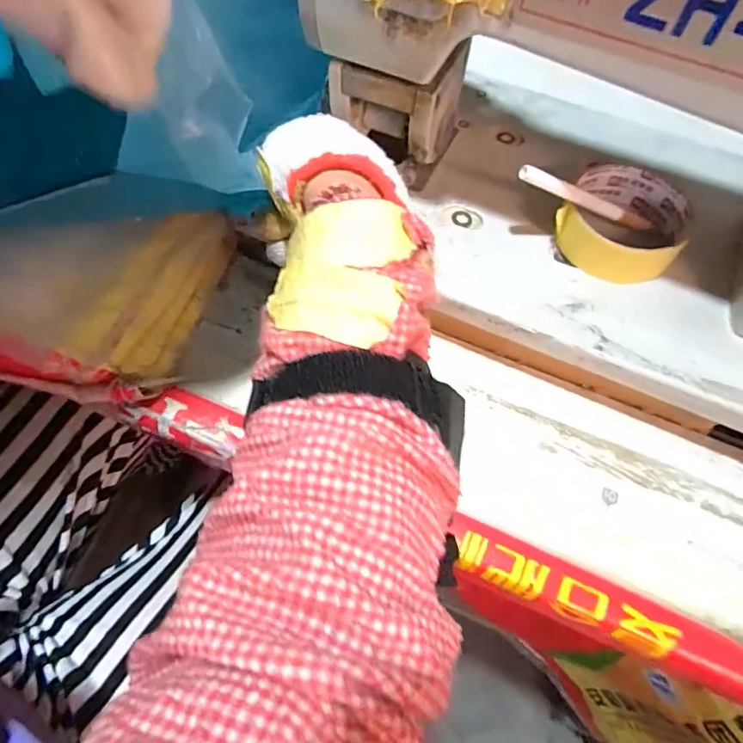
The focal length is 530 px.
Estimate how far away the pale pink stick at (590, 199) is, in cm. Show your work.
Edges: (519, 169), (649, 229)
Real size ≈ 9.2 cm
Size in pixels = sqrt((649 - 519)^2 + (229 - 169)^2) = 143 px
Depth = focal length * real size / size in pixels = 530 * 9.2 / 143 = 34.1 cm
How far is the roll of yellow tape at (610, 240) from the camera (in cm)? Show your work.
Edges: (555, 222), (689, 222)
Real size ≈ 9.0 cm
Size in pixels = 689 - 555 = 134 px
Depth = focal length * real size / size in pixels = 530 * 9.0 / 134 = 35.6 cm
